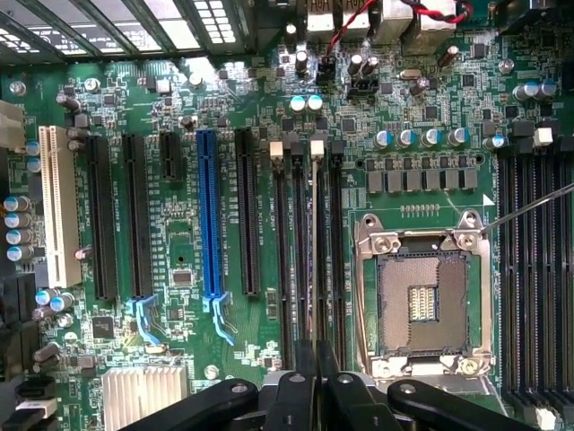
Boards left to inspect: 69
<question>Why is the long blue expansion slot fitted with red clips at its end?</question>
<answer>Its clips are light blue, not red.</answer>
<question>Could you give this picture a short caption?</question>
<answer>A gripper reaches over a green computer motherboard filled with slots and components.</answer>
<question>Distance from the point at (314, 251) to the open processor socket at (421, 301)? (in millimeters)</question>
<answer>67 mm</answer>
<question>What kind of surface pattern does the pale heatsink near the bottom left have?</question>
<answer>Parallel ridges or fins</answer>
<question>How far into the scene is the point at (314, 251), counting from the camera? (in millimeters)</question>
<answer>196 mm</answer>
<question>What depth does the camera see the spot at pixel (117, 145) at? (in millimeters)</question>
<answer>198 mm</answer>
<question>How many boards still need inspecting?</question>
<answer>69 boards</answer>
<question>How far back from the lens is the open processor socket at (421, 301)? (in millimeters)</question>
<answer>198 mm</answer>
